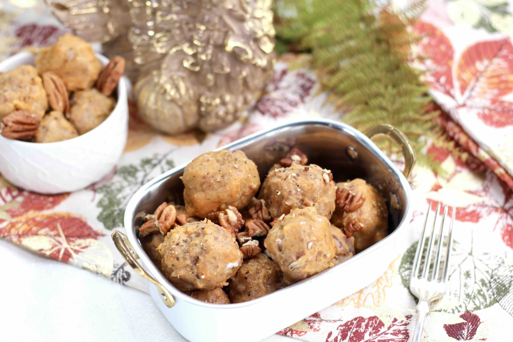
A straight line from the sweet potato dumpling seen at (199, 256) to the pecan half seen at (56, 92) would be 158 mm long.
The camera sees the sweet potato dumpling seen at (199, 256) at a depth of 333 mm.
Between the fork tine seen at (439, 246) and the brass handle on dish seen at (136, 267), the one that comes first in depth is the brass handle on dish.
